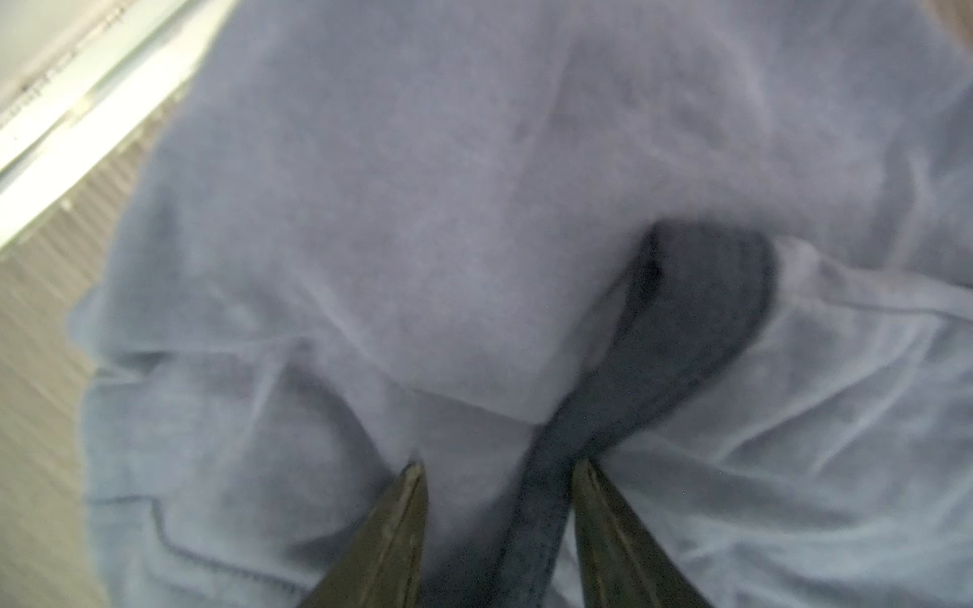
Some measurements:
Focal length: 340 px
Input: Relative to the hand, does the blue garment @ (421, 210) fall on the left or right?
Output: Left.
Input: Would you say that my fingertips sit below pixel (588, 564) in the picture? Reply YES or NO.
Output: NO.
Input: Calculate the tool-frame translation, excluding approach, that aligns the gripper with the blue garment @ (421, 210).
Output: Left by 0.017 m and up by 0.068 m.
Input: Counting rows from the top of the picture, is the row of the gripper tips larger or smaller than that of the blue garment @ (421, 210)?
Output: Larger.
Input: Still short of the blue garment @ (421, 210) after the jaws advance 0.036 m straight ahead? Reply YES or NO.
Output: NO.
